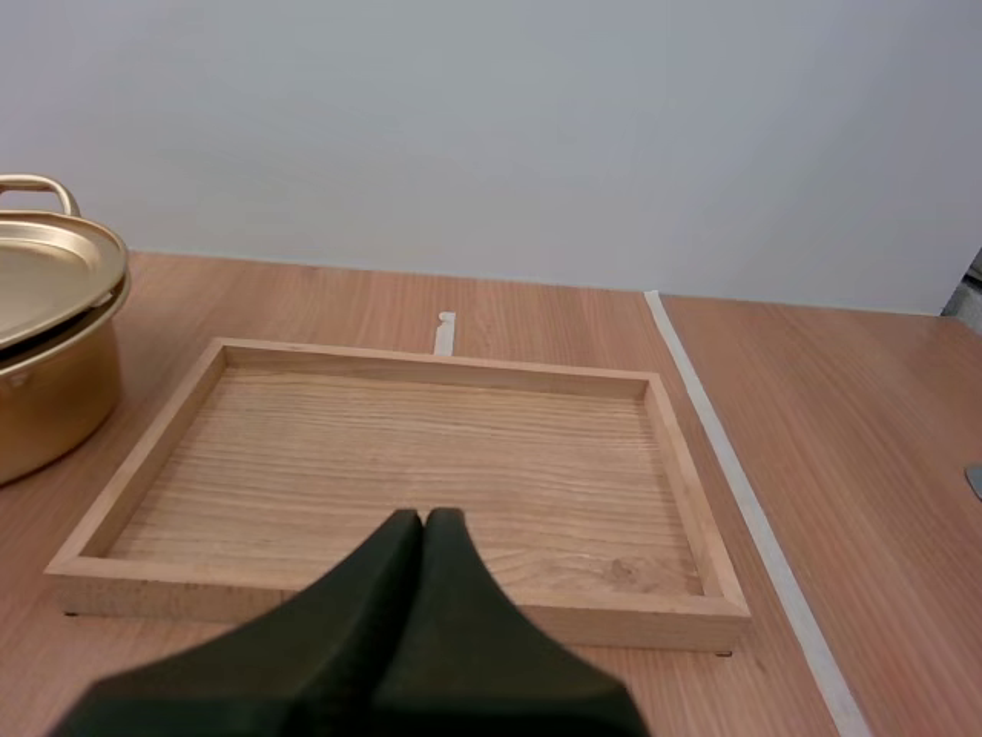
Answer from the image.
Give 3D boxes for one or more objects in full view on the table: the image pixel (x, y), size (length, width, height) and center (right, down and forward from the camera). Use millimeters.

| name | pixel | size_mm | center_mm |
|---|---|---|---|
| wooden tray | [579, 490] | [256, 158, 23] | [-31, 50, 286] |

